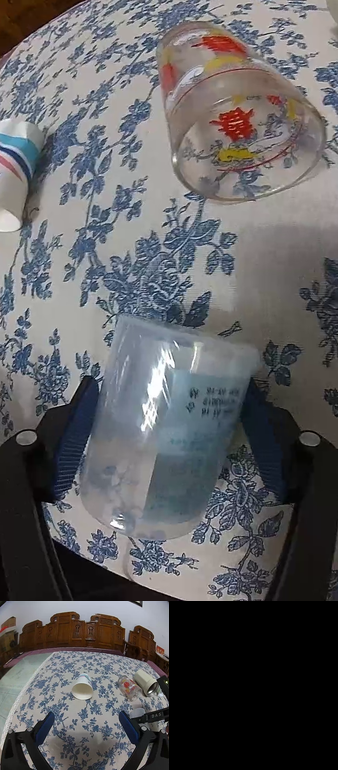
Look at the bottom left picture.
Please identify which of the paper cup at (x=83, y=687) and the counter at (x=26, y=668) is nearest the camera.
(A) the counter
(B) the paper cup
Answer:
B
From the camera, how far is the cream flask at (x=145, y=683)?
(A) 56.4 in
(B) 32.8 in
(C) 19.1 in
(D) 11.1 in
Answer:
D
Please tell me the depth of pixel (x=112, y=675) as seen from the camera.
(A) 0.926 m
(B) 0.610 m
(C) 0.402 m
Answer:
C
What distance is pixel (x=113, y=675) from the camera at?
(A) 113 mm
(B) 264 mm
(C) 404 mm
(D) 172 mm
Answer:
C
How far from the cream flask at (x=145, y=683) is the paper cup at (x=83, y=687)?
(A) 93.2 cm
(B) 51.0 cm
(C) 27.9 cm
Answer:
C
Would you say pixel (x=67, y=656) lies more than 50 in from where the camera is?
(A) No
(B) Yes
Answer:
A
